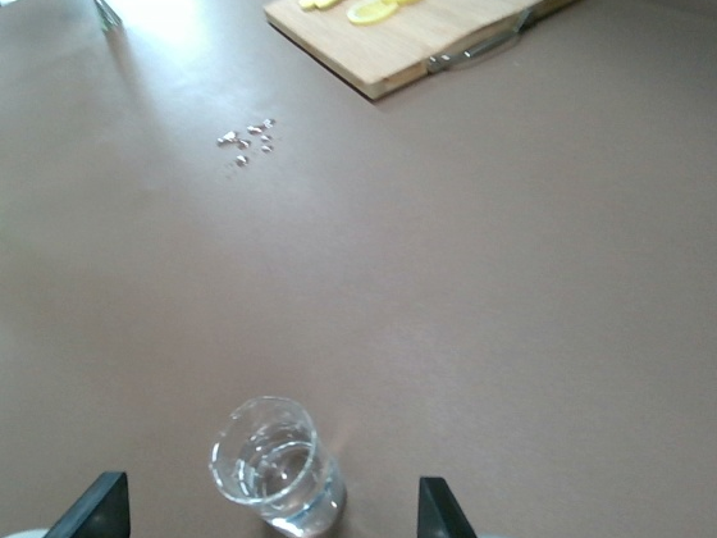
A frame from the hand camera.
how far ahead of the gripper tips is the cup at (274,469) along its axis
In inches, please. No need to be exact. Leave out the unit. 3
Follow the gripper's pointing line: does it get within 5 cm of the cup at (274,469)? Yes
